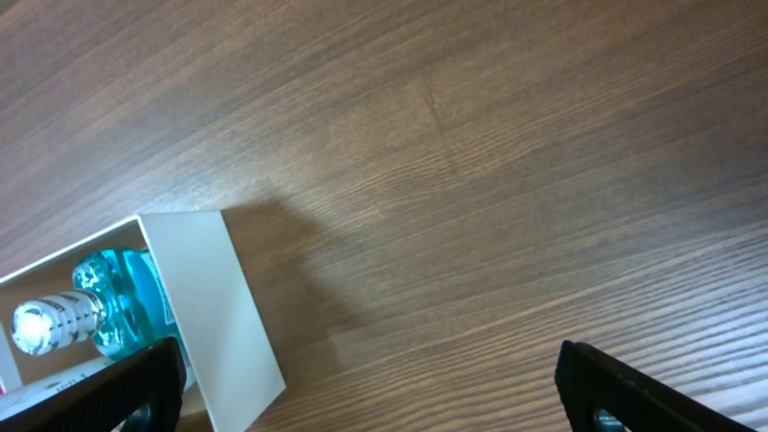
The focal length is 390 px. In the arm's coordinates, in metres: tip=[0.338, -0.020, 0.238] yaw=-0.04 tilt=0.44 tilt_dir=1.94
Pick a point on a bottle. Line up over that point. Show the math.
Bottle: at (113, 311)
Where the gripper would land: (435, 247)
Offset right in the image ≈ -0.202 m
Offset up in the image ≈ -0.034 m
Image right, in the arm's axes = (cos(yaw), sin(yaw)) = (cos(-0.04), sin(-0.04)) = (0.999, -0.040)
Image up, in the arm's axes = (-sin(yaw), cos(yaw)) = (0.040, 0.999)
Move = offset right · image right + offset up · image up = -0.202 · (0.999, -0.040) + (-0.034) · (0.040, 0.999) = (-0.203, -0.026) m
New position = tip + move = (0.338, -0.020) + (-0.203, -0.026) = (0.135, -0.046) m
Length of the move = √((-0.203)² + (-0.026)²) = 0.205 m
Lined up already (within 0.02 m)? 0.205 ≥ 0.02, so no
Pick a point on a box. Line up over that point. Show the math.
Box: at (185, 238)
Where the gripper would land: (435, 247)
Offset right in the image ≈ -0.201 m
Offset up in the image ≈ 0.008 m
Image right, in the arm's axes = (cos(yaw), sin(yaw)) = (cos(-0.04), sin(-0.04)) = (0.999, -0.040)
Image up, in the arm's axes = (-sin(yaw), cos(yaw)) = (0.040, 0.999)
Move = offset right · image right + offset up · image up = -0.201 · (0.999, -0.040) + 0.008 · (0.040, 0.999) = (-0.200, 0.016) m
New position = tip + move = (0.338, -0.020) + (-0.200, 0.016) = (0.138, -0.004) m
Length of the move = √((-0.200)² + 0.016²) = 0.201 m
Lined up already (within 0.02 m)? 0.201 ≥ 0.02, so no
